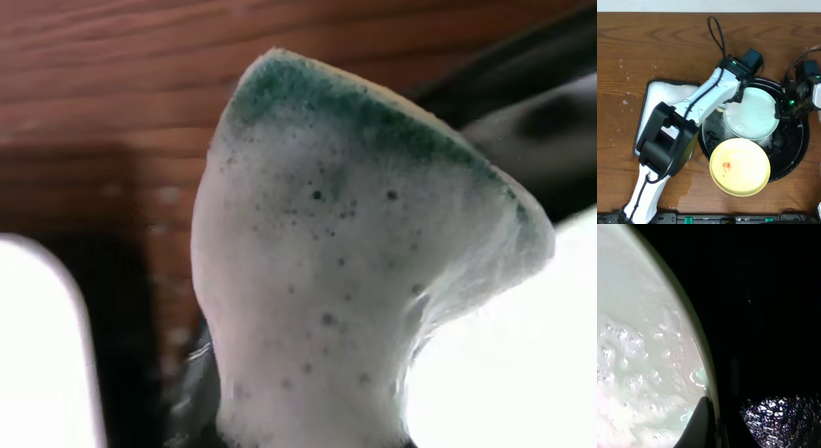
Operator: Quick one: the mint-green plate at pixel (598,334) or the point at (617,232), which is farther out from the camera?
Robot: The mint-green plate at pixel (598,334).
Operator: Give me the range from the camera to the tray at pixel (813,314).
Robot: About 73 mm.
Operator: How far off is the point at (659,299) from whoever took this picture?
Robot: About 91 mm.
Operator: Distance of the point at (678,351) from the lens?
Robot: About 97 mm.
Operator: how far away is the mint-green plate at pixel (598,334) from the point at (643,264)
Robot: About 44 mm.
Operator: So how far away from us is the point at (736,369) in this picture?
Robot: About 96 mm.
